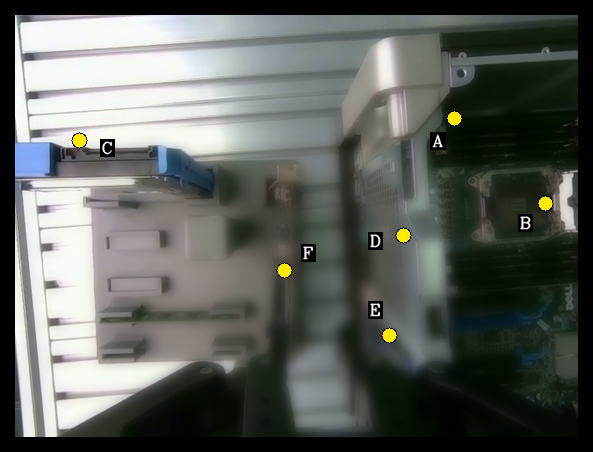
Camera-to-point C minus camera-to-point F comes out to 0.076 metres.
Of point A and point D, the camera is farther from point A.
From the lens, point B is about 0.350 metres away.
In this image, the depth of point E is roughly 0.341 metres.
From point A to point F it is 0.228 metres.
